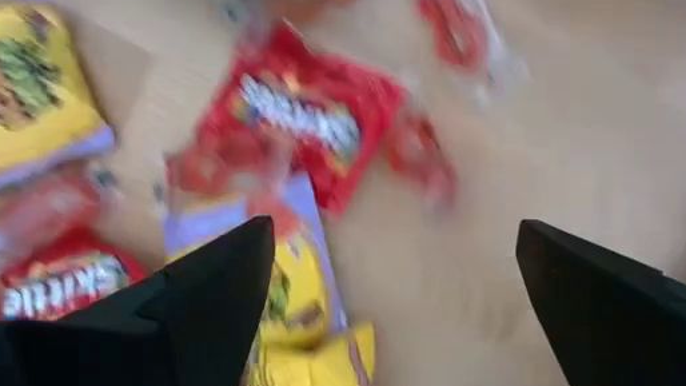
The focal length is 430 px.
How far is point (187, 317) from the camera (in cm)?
6.3
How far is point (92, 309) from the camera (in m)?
0.062
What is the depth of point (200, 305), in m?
0.067
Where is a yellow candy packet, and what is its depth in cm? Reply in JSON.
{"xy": [327, 370], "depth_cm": 19.6}
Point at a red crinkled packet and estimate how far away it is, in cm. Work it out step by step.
Location: (322, 99)
Edge pixels: (230, 76), (375, 152)
Size in the image = sqrt((375 - 230)**2 + (152 - 76)**2) = 164 px
Physical size ~ 7.8 cm
Depth = focal length * physical size / size in the image = 430 * 7.8 / 164 = 20.5 cm
